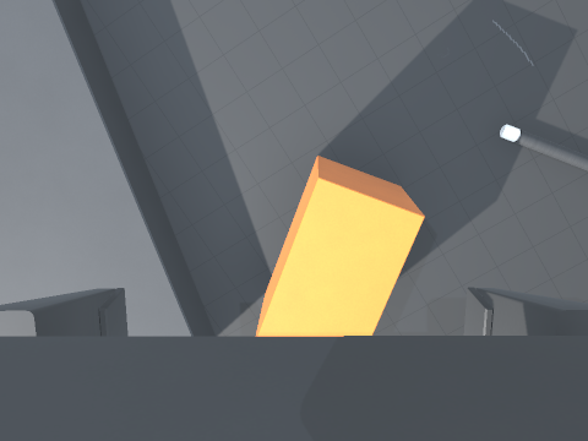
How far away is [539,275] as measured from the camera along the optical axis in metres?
0.317

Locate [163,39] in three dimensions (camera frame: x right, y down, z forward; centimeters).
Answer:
(-6.9, -9.5, 29.2)

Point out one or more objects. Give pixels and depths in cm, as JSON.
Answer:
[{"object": "box", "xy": [28, 167], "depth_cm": 27.6}, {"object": "block", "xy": [339, 255], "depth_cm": 24.5}, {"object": "pen", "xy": [573, 157], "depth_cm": 29.3}]

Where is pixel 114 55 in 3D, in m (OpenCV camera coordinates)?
(-0.096, -0.088, 0.295)

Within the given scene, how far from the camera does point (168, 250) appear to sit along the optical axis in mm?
300

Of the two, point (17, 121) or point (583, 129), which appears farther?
point (583, 129)

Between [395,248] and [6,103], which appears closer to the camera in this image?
[395,248]

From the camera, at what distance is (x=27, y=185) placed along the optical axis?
27.9 cm

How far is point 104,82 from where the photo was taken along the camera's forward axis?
286 mm

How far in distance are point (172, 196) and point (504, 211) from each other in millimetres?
186

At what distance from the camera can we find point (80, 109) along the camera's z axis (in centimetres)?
26.8

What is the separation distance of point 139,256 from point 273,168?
0.283 ft

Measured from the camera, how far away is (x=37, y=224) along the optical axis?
0.930 feet

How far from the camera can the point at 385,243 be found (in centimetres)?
24.3

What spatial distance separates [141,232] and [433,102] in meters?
0.167

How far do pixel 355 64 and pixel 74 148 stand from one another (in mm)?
150

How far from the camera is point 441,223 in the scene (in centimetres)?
31.2
